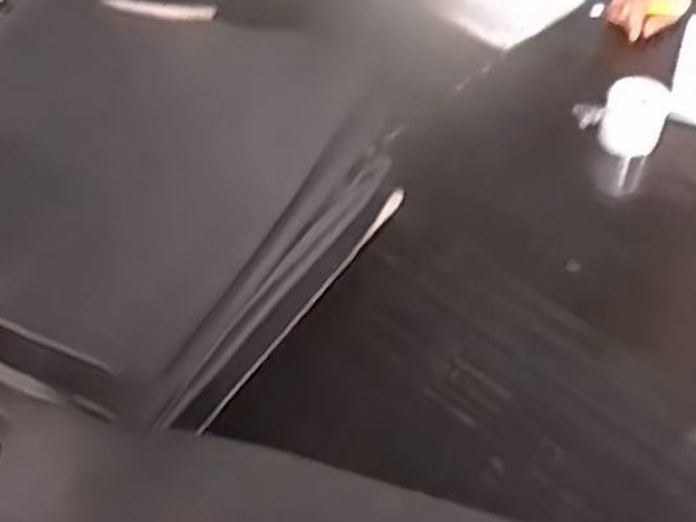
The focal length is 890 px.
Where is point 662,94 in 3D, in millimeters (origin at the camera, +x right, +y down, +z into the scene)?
(366, -195, 1058)

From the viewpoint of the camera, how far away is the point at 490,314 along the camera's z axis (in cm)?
91.9

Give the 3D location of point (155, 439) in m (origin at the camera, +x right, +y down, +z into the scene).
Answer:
(-0.150, 0.139, 0.688)

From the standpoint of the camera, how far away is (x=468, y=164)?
106.3cm

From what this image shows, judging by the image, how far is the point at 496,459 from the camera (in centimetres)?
80.2

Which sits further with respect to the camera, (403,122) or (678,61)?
(678,61)

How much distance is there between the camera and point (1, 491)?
69.2cm

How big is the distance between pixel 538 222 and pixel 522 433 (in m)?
0.29

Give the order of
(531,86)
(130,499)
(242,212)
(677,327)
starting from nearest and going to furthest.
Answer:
(130,499) < (242,212) < (677,327) < (531,86)

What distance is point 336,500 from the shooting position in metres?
0.71

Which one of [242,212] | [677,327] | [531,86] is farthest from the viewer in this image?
[531,86]

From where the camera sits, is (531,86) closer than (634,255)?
No

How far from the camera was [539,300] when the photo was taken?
3.079 feet

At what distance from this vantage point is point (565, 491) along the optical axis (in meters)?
0.78

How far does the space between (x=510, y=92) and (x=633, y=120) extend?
0.525 ft

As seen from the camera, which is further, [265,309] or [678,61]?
[678,61]

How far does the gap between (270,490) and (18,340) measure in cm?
24.0

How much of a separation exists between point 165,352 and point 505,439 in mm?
317

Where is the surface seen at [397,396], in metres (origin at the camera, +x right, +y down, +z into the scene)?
(0.046, 0.126, 0.836)

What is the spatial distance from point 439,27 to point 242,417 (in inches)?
24.57

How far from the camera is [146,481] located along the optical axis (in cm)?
68.7

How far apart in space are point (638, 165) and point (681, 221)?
0.308 feet

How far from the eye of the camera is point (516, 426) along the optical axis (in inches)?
32.50
